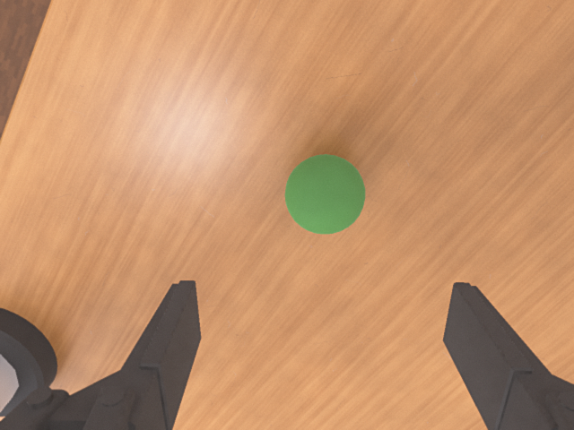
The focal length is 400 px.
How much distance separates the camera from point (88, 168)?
0.782 ft

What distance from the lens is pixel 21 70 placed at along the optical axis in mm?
1132

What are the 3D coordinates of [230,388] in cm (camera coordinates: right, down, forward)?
(-4.2, 13.1, 30.4)

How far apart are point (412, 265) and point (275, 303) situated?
92 mm

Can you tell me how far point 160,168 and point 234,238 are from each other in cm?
6.1

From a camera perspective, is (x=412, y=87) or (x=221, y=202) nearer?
(x=412, y=87)

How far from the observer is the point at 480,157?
225 mm

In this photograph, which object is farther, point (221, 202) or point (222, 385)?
point (222, 385)

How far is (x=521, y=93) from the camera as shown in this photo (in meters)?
0.211

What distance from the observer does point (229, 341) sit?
0.286 metres

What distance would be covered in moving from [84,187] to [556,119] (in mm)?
270

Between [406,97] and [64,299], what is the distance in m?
0.257

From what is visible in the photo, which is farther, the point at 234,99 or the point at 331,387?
the point at 331,387

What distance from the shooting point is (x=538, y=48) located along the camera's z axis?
0.202 m

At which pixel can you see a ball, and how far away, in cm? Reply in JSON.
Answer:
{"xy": [325, 193], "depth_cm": 19.4}

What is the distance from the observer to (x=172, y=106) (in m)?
0.222

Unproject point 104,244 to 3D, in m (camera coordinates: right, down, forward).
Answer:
(-0.117, 0.019, 0.259)

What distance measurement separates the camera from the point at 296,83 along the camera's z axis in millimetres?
214
